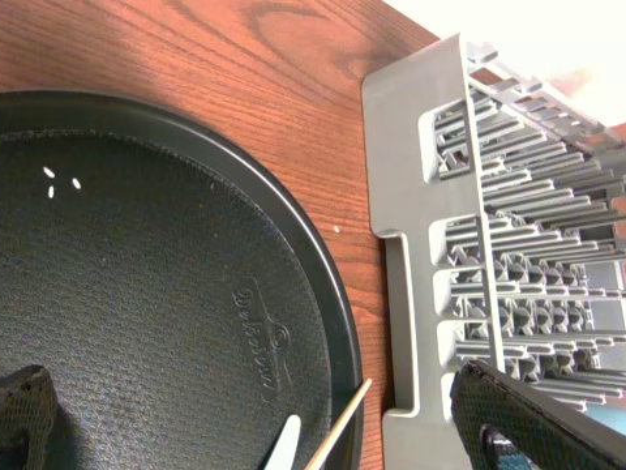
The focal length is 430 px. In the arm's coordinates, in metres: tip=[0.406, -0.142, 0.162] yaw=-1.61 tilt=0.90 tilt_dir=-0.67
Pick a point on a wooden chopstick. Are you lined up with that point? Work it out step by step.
Wooden chopstick: pixel (325, 448)
Where the gripper would land if it went straight down: (66, 352)
Gap right in the picture ≈ 0.172 m
Gap up in the picture ≈ -0.067 m
Picture right, in the arm's axes = (cos(yaw), sin(yaw)) = (cos(-1.61), sin(-1.61)) = (-0.039, -0.999)
Picture up, in the arm's axes = (-sin(yaw), cos(yaw)) = (0.999, -0.039)
Move = gap right · picture right + gap up · picture up = 0.172 · (-0.039, -0.999) + (-0.067) · (0.999, -0.039) = (-0.074, -0.169) m
Goal = tip + move = (0.406, -0.142) + (-0.074, -0.169) = (0.332, -0.311) m
Length of the move = √((-0.074)² + (-0.169)²) = 0.184 m
Lined up (within 0.02 m)? 0.184 ≥ 0.02, so no
